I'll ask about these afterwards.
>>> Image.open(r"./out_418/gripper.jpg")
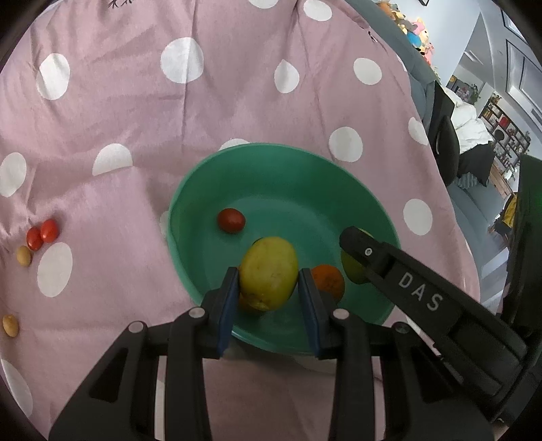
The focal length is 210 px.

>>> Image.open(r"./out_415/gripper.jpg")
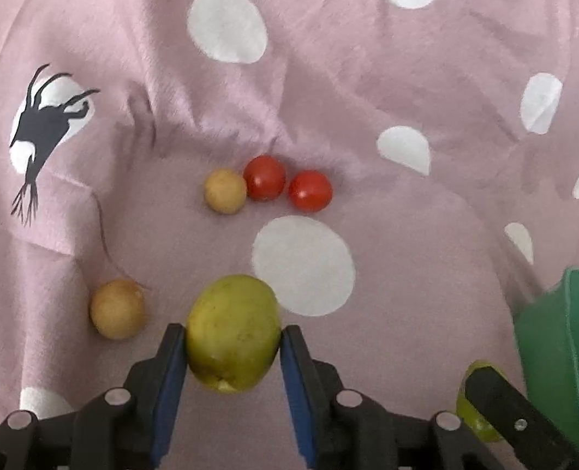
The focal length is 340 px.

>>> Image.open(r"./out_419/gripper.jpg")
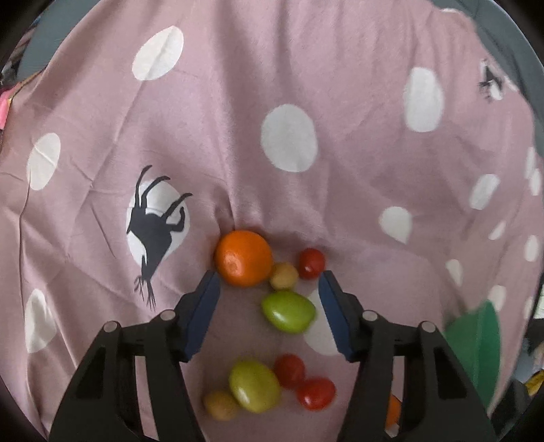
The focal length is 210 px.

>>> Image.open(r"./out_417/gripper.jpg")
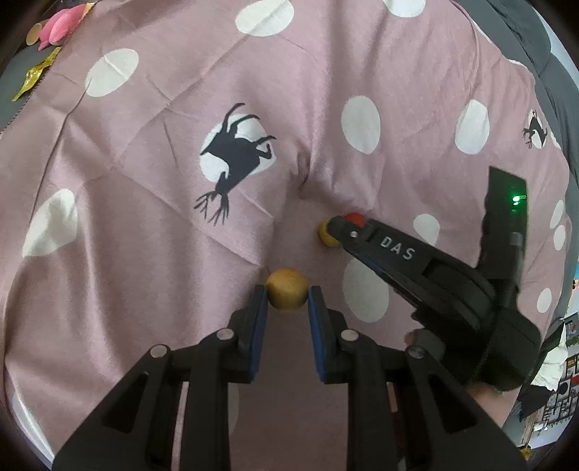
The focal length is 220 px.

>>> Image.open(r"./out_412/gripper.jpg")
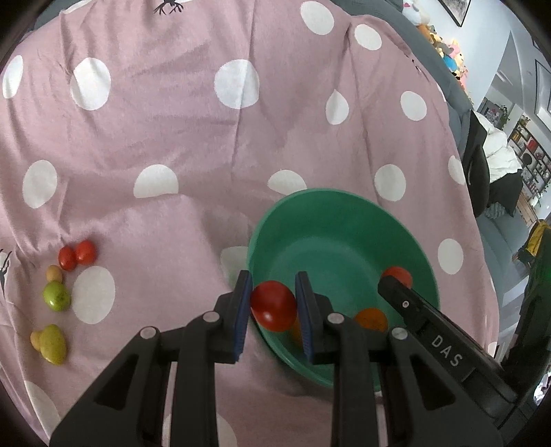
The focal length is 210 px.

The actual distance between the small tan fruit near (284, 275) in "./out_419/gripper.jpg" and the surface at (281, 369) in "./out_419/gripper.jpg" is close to 7.7 cm.
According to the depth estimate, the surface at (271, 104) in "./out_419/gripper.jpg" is 17.2 cm from the camera.
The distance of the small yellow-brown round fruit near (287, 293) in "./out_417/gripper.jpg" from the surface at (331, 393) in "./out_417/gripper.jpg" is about 10.8 cm.
